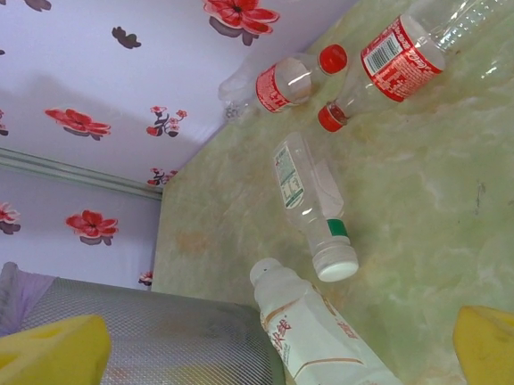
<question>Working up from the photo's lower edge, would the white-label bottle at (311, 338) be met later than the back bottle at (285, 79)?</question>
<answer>no</answer>
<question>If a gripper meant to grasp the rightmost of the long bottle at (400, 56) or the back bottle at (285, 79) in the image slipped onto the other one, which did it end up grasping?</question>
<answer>the back bottle</answer>
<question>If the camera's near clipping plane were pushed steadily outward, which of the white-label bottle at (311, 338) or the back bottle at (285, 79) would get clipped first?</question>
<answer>the white-label bottle</answer>
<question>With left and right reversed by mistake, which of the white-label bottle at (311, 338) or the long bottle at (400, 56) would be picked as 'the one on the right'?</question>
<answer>the white-label bottle</answer>
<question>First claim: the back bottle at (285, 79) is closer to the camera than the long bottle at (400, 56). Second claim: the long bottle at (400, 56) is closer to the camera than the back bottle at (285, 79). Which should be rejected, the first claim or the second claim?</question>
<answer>the first claim</answer>
